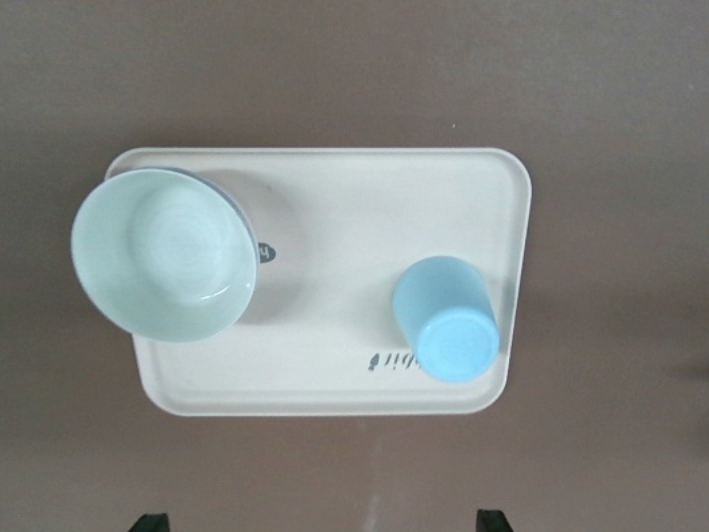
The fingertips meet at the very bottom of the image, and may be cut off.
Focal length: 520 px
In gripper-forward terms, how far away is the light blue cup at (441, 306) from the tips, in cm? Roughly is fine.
17 centimeters
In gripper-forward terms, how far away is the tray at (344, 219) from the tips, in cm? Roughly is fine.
23 centimeters
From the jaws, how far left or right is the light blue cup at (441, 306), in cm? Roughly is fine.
Right by 6 centimeters
